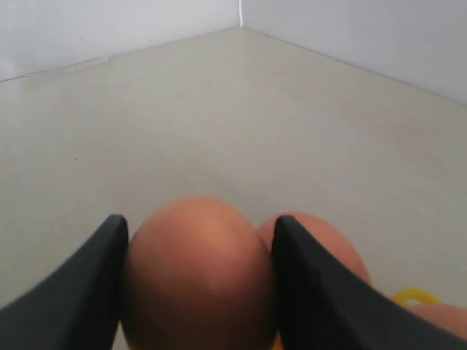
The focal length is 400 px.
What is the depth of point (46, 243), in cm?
25.5
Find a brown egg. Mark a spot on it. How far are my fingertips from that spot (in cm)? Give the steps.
Where the fingertips would meet: at (202, 244), depth ≈ 12.0 cm
Brown egg: at (199, 280), depth ≈ 8.9 cm
Ahead = object depth − fingertip depth = 8.9 − 12.0 = -3.1 cm
Right of the fingertips ≈ -0.1 cm
Down from the fingertips ≈ 0.0 cm
Straight-line distance = √(ahead² + right² + down²) = √((-3.1)² + (-0.1)² + 0.0²) = 3.1 cm
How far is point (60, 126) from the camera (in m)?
0.402
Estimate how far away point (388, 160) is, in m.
0.294
